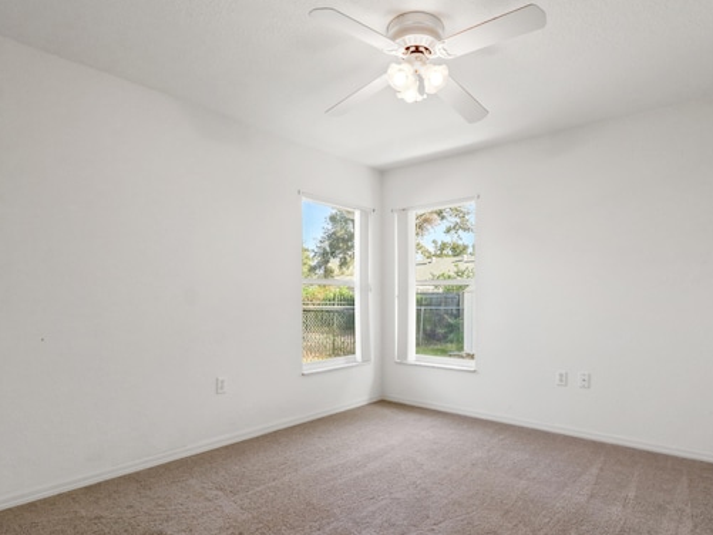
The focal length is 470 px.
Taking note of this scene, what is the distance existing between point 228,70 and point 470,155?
233 cm

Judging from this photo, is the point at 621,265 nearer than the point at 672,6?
No

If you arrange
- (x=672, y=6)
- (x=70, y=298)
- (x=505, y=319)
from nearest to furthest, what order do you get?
(x=672, y=6) < (x=70, y=298) < (x=505, y=319)

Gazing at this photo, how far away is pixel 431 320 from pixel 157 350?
257 cm

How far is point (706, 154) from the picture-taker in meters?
3.03

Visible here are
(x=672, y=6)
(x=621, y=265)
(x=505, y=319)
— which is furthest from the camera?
(x=505, y=319)

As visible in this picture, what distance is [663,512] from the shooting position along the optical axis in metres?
2.30

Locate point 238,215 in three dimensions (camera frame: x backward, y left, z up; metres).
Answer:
(-3.78, 0.92, 0.41)

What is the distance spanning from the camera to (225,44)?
2.64 m

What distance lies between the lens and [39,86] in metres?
2.79

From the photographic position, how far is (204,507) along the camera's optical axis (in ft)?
8.36

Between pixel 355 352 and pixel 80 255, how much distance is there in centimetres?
267

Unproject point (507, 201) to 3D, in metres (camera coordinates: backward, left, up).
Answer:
(-4.08, -1.35, 0.59)

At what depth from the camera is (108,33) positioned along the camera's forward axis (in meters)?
2.59

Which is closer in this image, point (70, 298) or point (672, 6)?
point (672, 6)

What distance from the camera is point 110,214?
10.0 feet

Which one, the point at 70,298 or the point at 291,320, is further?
the point at 291,320

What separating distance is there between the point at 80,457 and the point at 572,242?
12.1 feet

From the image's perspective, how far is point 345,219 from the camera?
4789 mm

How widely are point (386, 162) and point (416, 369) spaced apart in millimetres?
2118

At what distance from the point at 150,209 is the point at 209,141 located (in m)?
0.72

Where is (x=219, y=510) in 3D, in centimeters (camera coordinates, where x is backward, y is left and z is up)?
(-251, 71, -127)

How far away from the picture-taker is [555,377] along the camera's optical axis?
3711 mm
